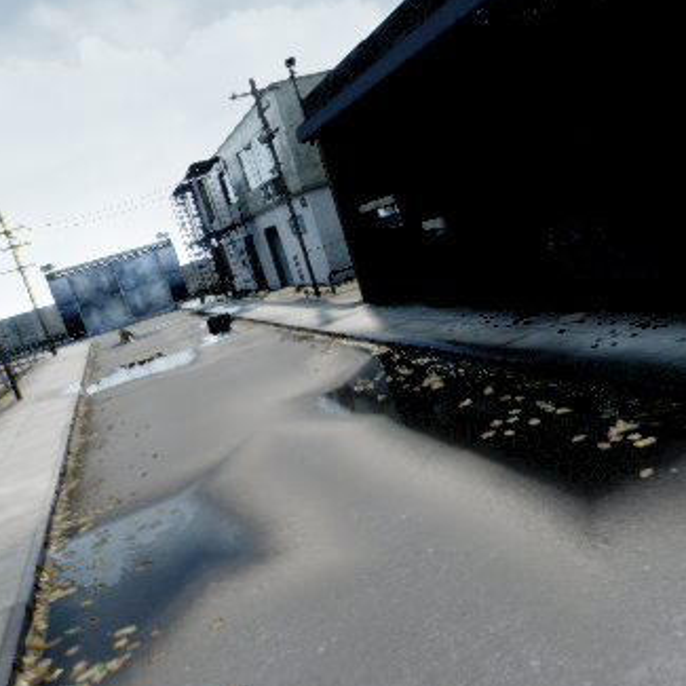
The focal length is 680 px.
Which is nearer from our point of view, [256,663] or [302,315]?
[256,663]

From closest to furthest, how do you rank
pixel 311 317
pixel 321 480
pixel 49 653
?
pixel 49 653, pixel 321 480, pixel 311 317

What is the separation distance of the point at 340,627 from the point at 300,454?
482 cm

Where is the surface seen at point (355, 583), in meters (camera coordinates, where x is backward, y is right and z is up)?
(-6.22, 0.12, -2.22)

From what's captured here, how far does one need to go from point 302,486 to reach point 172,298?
2296 inches

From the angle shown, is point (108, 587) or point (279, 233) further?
point (279, 233)

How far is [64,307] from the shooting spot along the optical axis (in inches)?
2433

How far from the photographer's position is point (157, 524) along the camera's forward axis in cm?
922

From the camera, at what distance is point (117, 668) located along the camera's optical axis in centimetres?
602

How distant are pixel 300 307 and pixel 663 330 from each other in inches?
798

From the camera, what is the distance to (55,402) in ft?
75.5

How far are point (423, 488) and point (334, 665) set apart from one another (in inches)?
115

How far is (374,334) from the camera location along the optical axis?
1738 cm

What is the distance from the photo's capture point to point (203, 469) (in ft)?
36.4

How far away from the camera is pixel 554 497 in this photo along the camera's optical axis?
262 inches

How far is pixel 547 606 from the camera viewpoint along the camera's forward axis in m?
5.06

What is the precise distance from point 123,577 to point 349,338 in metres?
11.4

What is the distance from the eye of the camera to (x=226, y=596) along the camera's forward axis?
22.1 feet

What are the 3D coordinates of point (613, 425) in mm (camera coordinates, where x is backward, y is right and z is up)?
(-7911, 3195, -978)

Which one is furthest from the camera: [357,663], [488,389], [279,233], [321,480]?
[279,233]

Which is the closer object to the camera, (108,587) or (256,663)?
(256,663)

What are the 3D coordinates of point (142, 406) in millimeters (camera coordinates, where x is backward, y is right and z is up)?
(-18466, -5440, -1738)

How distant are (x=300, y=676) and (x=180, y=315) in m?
47.7
